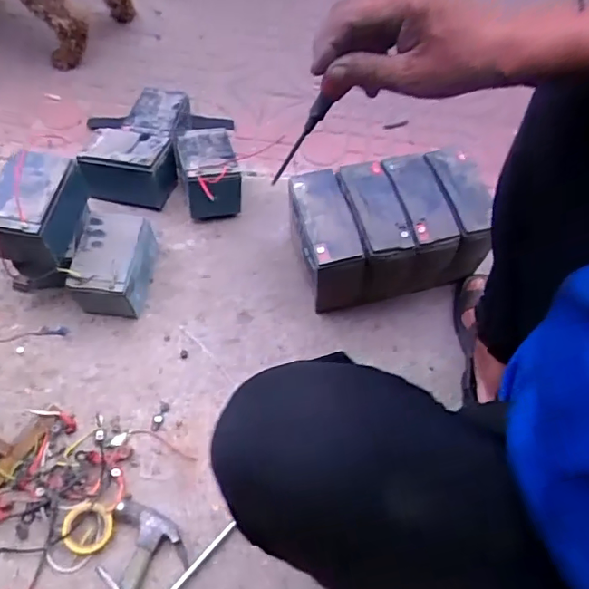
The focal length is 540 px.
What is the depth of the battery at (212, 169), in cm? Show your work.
Opposite edges: (208, 129), (208, 220)
True size: about 17.4 cm
Size in pixels = 220 - 129 = 91 px
Distance = focal length * true size / size in pixels = 540 * 17.4 / 91 = 103.3 cm
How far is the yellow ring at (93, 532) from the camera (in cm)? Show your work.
Opposite edges: (86, 500), (86, 556)
True size: about 7.5 cm
Size in pixels = 556 - 500 = 56 px
Distance = focal length * true size / size in pixels = 540 * 7.5 / 56 = 72.3 cm
